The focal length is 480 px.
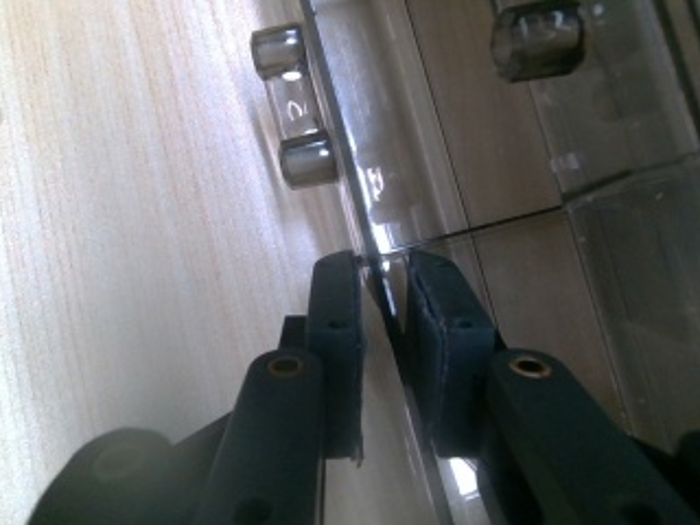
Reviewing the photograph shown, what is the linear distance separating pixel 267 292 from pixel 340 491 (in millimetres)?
49

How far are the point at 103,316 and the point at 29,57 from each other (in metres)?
0.065

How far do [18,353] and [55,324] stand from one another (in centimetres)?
1.0

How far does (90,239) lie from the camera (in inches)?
4.31

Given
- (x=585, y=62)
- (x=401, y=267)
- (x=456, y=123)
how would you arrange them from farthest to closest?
(x=456, y=123)
(x=401, y=267)
(x=585, y=62)

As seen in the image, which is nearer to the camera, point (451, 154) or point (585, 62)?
point (585, 62)

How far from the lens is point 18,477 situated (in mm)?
103

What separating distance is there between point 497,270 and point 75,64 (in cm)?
11.2

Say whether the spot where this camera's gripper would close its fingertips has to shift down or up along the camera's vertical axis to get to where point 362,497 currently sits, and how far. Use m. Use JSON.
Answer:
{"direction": "down", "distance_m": 0.046}

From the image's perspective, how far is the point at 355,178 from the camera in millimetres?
108

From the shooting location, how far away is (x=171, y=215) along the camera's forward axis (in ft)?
0.367

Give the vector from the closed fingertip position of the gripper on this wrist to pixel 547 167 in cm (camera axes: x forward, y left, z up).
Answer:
(0.4, -4.2, 3.2)

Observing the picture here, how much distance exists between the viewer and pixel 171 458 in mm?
56

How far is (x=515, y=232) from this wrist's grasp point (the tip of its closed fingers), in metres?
0.037

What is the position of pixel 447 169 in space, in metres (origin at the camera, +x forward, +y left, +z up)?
(0.120, -0.024, 0.023)

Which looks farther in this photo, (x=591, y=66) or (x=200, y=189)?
(x=200, y=189)

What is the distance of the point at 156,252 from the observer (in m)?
0.111

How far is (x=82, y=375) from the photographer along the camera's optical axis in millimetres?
106

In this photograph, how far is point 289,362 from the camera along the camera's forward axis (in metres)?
0.068

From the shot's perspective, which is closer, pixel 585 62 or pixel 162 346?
pixel 585 62

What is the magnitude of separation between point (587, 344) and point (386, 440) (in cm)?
5.0

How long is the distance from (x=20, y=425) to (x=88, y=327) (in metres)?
0.026

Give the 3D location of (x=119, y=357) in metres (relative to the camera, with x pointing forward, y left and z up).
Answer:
(0.108, 0.053, -0.022)

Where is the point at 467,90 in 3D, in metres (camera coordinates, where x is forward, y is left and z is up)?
(0.121, -0.030, 0.044)

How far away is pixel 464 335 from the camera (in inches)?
2.82

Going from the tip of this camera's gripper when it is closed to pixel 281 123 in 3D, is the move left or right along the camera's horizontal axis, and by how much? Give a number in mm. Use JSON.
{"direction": "left", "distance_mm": 23}

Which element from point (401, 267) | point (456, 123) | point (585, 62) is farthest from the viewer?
point (456, 123)
